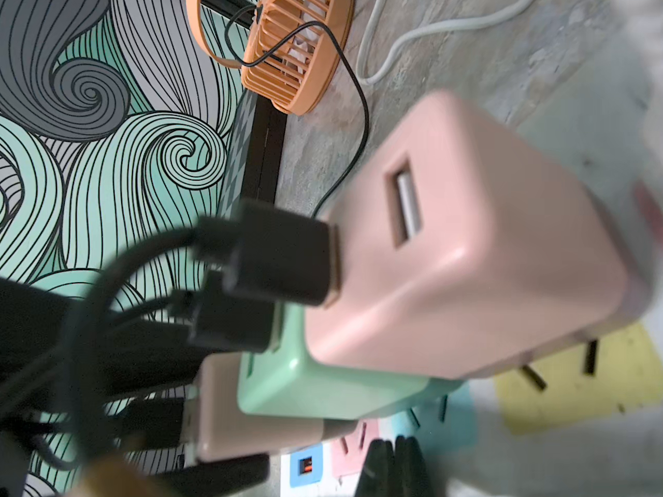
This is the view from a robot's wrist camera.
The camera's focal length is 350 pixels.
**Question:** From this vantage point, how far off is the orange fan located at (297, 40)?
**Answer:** ~12.8 inches.

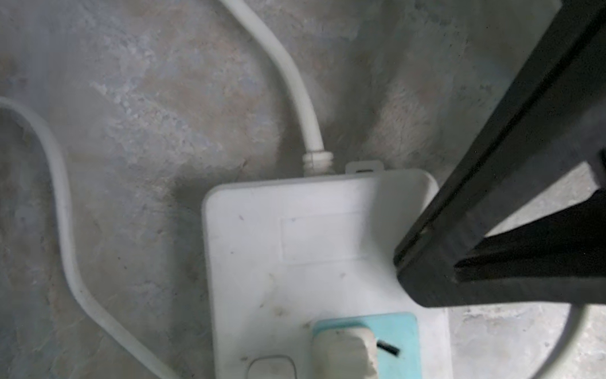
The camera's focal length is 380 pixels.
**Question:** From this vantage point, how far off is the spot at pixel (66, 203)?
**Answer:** ~6.3 inches.

